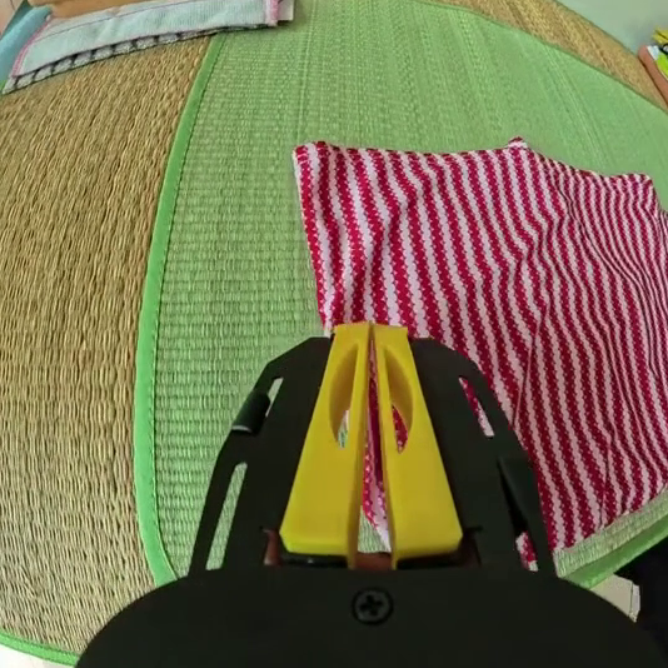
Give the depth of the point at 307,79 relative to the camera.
Roughly 0.364 meters.
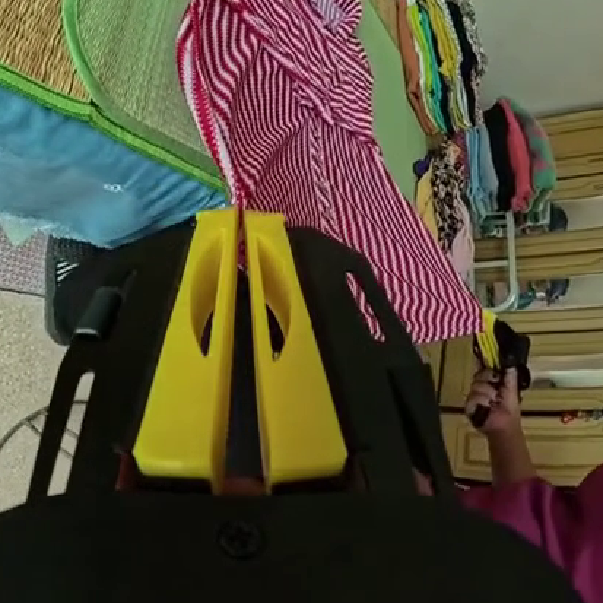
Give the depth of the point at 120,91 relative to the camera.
Roughly 0.364 meters.
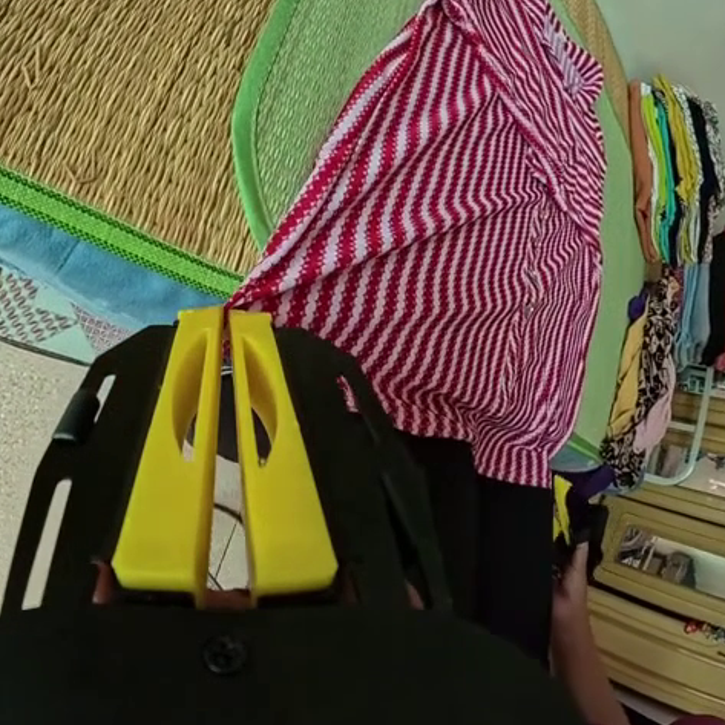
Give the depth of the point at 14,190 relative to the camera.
Roughly 0.163 meters.
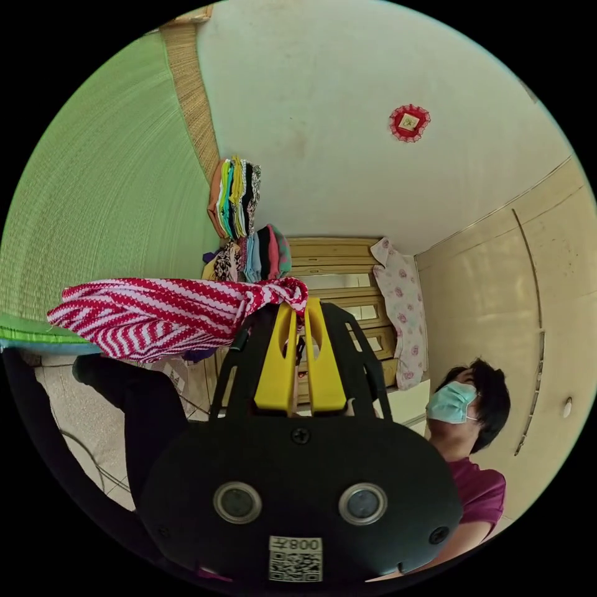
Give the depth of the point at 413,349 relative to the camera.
Roughly 2.232 meters.
